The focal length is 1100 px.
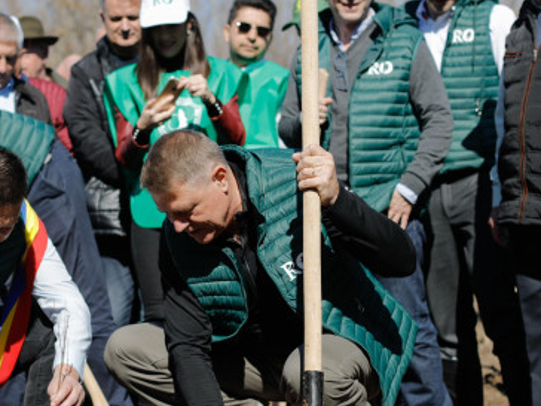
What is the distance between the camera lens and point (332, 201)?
367cm

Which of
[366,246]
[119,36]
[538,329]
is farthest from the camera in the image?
[119,36]

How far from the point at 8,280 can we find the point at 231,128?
1.34 m

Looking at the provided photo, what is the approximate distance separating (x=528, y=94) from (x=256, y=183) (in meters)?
1.37

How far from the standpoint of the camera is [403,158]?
196 inches

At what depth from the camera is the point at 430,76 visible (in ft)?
16.2

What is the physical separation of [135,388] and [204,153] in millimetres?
1154

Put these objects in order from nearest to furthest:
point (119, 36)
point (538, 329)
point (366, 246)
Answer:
point (366, 246)
point (538, 329)
point (119, 36)

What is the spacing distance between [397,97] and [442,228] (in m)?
0.64

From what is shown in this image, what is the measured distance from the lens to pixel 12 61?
572 centimetres

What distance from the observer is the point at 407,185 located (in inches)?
188

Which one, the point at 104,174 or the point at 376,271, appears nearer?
the point at 376,271

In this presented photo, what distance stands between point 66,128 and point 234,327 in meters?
2.25

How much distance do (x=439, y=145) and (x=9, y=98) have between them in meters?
2.31

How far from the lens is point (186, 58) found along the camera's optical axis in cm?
519

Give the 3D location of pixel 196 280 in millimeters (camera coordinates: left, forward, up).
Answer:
(261, 3917, -275)

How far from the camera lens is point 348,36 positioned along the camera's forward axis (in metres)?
5.13

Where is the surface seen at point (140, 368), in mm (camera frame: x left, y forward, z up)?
(500, 4228, -637)

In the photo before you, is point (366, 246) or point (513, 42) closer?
point (366, 246)

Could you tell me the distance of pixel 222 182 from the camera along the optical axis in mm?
3710

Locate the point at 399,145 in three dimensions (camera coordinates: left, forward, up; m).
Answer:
(-0.56, 4.97, 0.26)

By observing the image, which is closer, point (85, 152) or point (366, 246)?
point (366, 246)

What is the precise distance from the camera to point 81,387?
4060 millimetres
